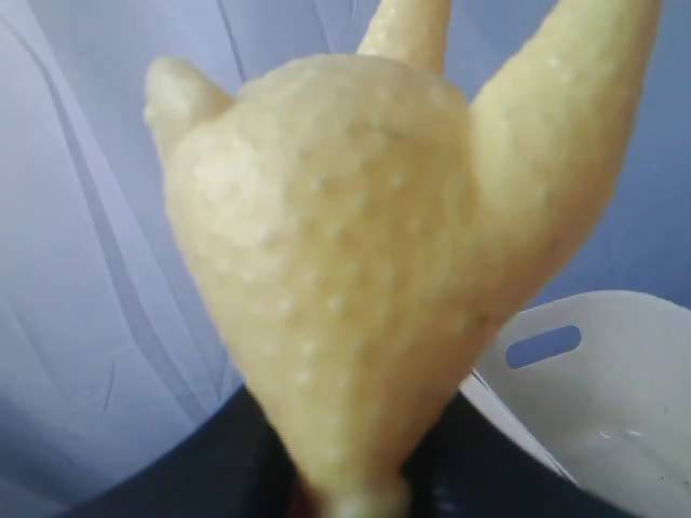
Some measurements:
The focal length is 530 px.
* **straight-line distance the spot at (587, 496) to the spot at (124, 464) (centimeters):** 67.3
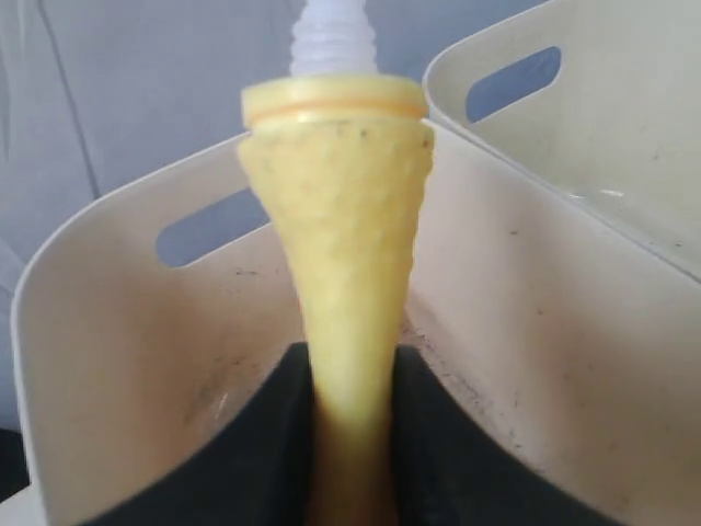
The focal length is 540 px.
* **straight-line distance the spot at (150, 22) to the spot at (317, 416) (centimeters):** 30.8
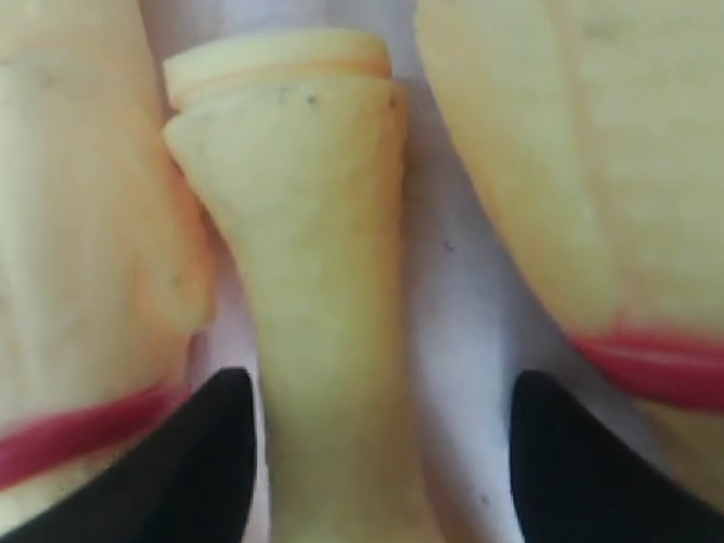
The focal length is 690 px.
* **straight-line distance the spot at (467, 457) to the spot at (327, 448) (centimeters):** 3.7
